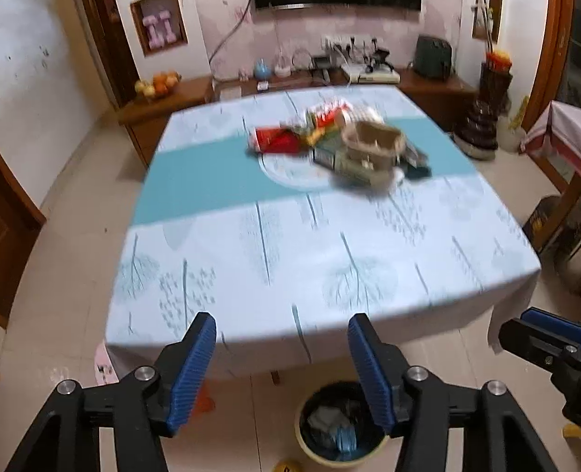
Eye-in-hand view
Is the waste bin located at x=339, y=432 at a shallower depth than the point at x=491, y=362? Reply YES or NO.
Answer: YES
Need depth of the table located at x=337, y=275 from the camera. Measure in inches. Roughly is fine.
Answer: In camera coordinates, the table located at x=337, y=275 has a depth of 14 in.
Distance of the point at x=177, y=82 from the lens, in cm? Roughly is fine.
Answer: Along the camera's viewing axis, the point at x=177, y=82 is 132 cm out.
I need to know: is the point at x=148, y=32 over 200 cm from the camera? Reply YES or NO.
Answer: NO
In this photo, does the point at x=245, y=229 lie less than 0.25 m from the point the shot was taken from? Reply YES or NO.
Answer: NO
